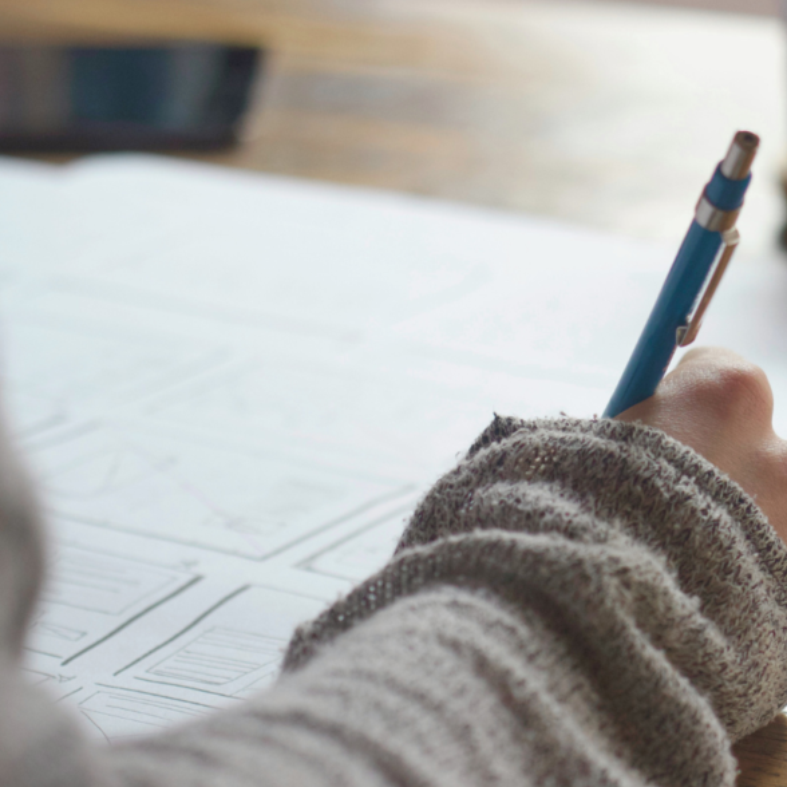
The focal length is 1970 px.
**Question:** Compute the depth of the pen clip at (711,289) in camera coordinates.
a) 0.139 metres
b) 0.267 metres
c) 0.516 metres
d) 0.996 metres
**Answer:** c)

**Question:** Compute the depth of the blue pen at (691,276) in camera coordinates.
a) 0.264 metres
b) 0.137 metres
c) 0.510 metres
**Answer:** c)

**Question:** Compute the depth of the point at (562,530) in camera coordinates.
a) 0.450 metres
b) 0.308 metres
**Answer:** a)

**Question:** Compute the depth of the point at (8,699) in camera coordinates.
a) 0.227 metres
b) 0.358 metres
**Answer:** b)

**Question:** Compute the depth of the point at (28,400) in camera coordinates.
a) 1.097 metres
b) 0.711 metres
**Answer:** b)

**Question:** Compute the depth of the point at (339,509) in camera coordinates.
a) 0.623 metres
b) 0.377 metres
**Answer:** a)

